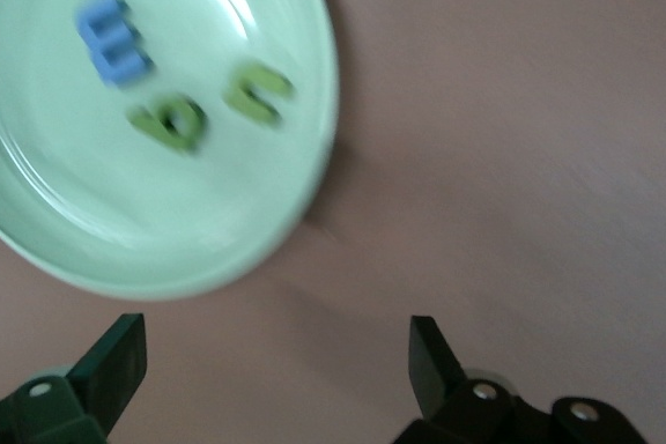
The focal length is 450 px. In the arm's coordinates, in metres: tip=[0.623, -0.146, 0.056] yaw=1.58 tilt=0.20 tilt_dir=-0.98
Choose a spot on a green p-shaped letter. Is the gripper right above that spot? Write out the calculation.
Green p-shaped letter: at (177, 123)
Going straight down, the gripper lands at: (305, 273)
Gap right in the image ≈ -0.058 m
Gap up in the image ≈ 0.076 m
Image right, in the arm's axes = (cos(yaw), sin(yaw)) = (cos(1.58), sin(1.58)) = (-0.009, 1.000)
Image up, in the arm's axes = (-sin(yaw), cos(yaw)) = (-1.000, -0.009)
Move = gap right × image right + gap up × image up = -0.058 × (-0.009, 1.000) + 0.076 × (-1.000, -0.009) = (-0.075, -0.059) m
Target = tip + move = (0.623, -0.146) + (-0.075, -0.059) = (0.548, -0.205) m
Length of the move = √((-0.075)² + (-0.059)²) = 0.095 m
Lined up (within 0.02 m)? 0.095 ≥ 0.02, so no
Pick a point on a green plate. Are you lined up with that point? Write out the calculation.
Green plate: at (128, 217)
Going straight down, the gripper lands at: (305, 273)
Gap right in the image ≈ -0.089 m
Gap up in the image ≈ 0.028 m
Image right, in the arm's axes = (cos(yaw), sin(yaw)) = (cos(1.58), sin(1.58)) = (-0.009, 1.000)
Image up, in the arm's axes = (-sin(yaw), cos(yaw)) = (-1.000, -0.009)
Move = gap right × image right + gap up × image up = -0.089 × (-0.009, 1.000) + 0.028 × (-1.000, -0.009) = (-0.027, -0.089) m
Target = tip + move = (0.623, -0.146) + (-0.027, -0.089) = (0.596, -0.235) m
Length of the move = √((-0.027)² + (-0.089)²) = 0.093 m
Lined up (within 0.02 m)? 0.093 ≥ 0.02, so no
